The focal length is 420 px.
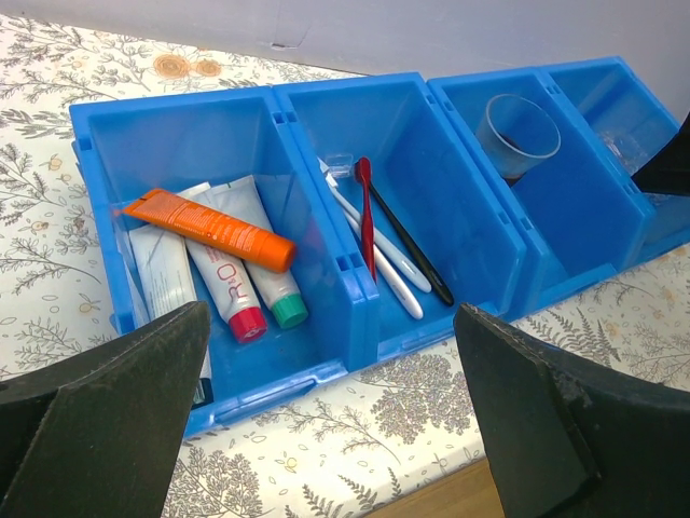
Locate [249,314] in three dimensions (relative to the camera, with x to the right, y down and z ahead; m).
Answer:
(-0.070, 0.042, 0.343)

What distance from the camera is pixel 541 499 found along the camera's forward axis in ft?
0.290

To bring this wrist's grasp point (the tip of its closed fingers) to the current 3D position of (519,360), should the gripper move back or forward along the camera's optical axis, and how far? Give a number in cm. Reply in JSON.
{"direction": "back", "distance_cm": 5.0}

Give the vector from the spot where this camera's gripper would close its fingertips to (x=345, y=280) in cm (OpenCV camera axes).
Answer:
(0.7, -0.6, 14.0)

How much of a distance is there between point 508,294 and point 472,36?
373 millimetres

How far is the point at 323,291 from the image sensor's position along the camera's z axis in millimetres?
323

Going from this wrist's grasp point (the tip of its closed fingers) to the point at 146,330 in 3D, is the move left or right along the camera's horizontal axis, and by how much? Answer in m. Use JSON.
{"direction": "left", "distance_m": 0.049}

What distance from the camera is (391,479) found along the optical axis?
1.134 ft

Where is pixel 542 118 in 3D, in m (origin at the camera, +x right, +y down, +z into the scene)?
(0.227, -0.159, 0.461)

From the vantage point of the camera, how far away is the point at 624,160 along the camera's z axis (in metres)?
0.489

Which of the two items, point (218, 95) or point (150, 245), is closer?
point (218, 95)

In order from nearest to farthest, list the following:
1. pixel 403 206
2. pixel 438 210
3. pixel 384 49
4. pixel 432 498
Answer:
1. pixel 432 498
2. pixel 438 210
3. pixel 403 206
4. pixel 384 49

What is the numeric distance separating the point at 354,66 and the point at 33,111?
1.240ft

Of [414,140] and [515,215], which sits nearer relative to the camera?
[515,215]

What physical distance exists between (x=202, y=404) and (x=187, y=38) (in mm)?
436

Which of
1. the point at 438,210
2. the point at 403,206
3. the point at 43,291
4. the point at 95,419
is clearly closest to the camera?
the point at 95,419

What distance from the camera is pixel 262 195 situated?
1.350 ft

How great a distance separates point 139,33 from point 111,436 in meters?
0.550

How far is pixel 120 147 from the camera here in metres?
0.331

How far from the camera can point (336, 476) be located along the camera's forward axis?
33.7cm

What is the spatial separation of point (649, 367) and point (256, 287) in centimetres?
43.7

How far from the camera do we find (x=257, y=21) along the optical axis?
0.507 meters

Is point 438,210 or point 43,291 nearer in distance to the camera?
point 43,291

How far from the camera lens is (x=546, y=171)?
477 millimetres

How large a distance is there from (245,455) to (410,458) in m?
0.138

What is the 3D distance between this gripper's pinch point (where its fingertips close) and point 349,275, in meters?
0.143

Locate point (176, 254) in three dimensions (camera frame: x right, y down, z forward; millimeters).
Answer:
(-137, -7, 360)
